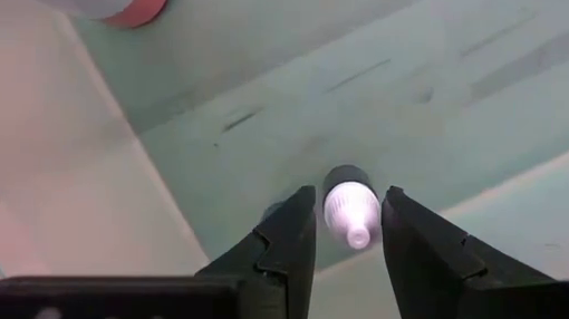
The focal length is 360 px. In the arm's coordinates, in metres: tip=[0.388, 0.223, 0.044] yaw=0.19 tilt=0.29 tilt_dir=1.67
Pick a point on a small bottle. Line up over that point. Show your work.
Small bottle: at (353, 205)
Where the gripper would land: (355, 206)
Error right in the image: about -0.002 m
Error up in the image: about 0.001 m
Image right, in the arm's axes = (cos(yaw), sin(yaw)) = (cos(0.19), sin(0.19)) = (0.982, 0.189)
Image up, in the arm's axes = (-sin(yaw), cos(yaw)) = (-0.189, 0.982)
Move = error right * image right + error up * image up = -0.002 * (0.982, 0.189) + 0.001 * (-0.189, 0.982) = (-0.002, 0.001) m
Goal = tip + move = (0.388, 0.223) + (-0.002, 0.001) = (0.386, 0.224) m
Length of the move = sqrt((-0.002)^2 + 0.001^2) = 0.002 m
Lined up to begin with (within 0.02 m)? 0.002 < 0.02, so yes
